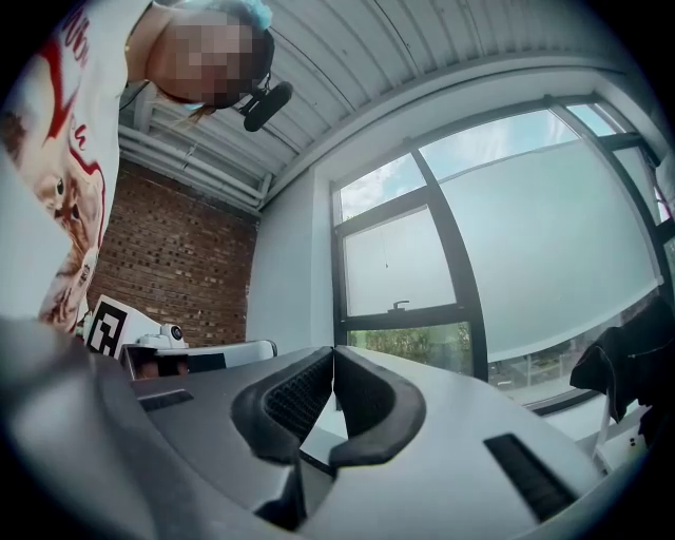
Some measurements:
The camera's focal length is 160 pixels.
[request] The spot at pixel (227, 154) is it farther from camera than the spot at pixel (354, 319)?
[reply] yes
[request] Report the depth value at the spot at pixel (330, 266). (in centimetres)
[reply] It's about 134 cm away.
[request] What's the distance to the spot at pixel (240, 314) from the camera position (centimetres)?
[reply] It's about 163 cm away.
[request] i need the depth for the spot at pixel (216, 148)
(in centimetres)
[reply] Around 132 cm.
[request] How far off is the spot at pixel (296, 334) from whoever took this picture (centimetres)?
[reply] It's roughly 107 cm from the lens.
